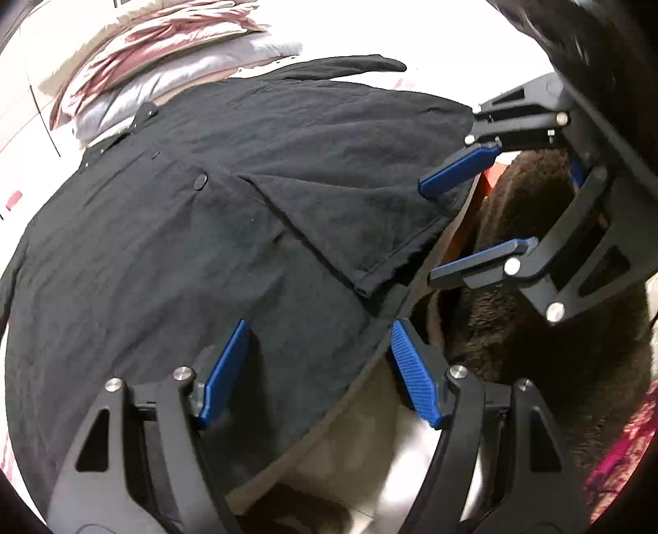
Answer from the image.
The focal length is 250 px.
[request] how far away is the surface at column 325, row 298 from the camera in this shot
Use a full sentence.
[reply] Relative to the camera, the surface at column 325, row 298 sits at a depth of 13 cm.
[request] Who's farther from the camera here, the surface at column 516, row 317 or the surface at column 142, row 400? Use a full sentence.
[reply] Ranking the surface at column 516, row 317 and the surface at column 142, row 400 by depth, the farther comes out as the surface at column 516, row 317.
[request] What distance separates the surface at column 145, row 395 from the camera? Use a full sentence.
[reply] Relative to the camera, the surface at column 145, row 395 sits at a depth of 6 cm.
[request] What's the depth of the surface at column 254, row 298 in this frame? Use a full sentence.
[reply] The z-distance from the camera to the surface at column 254, row 298 is 13 cm.
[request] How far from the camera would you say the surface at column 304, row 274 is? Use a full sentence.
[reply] The surface at column 304, row 274 is at a depth of 14 cm.
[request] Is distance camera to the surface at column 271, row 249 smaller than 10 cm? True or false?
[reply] false
